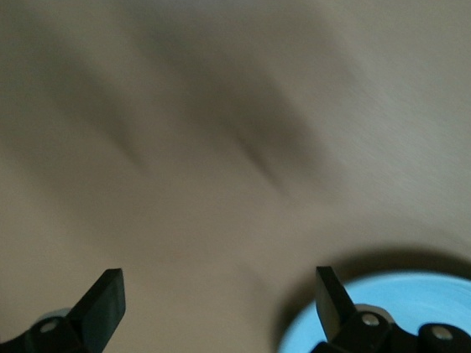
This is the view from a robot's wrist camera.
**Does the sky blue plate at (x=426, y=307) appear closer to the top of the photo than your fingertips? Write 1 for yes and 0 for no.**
0

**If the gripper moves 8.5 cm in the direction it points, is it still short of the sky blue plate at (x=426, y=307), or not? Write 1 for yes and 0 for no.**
0

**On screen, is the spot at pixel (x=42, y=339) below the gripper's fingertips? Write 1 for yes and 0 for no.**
1

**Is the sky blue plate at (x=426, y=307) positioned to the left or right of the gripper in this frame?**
right

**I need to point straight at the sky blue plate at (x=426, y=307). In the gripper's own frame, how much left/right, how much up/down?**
14.4 cm to the right, then 6.0 cm down

